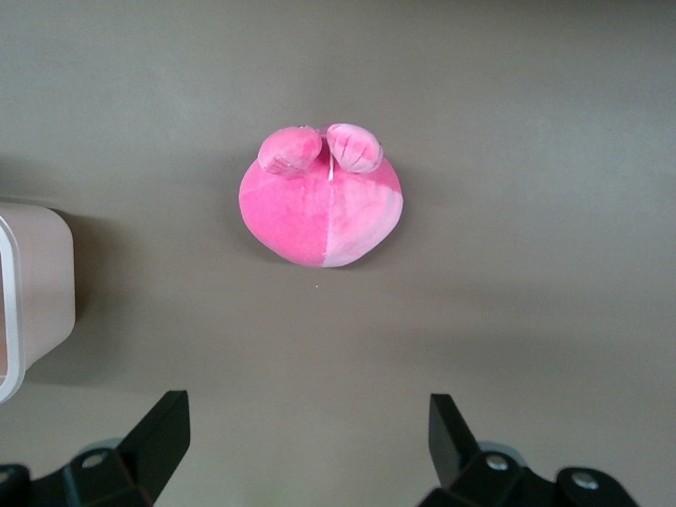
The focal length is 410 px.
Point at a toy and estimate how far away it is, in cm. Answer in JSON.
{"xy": [320, 206], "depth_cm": 40.9}
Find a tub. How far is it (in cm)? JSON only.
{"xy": [37, 286], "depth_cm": 46.0}
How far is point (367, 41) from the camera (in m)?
0.508
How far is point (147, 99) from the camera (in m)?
0.519
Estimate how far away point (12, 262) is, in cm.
41.2
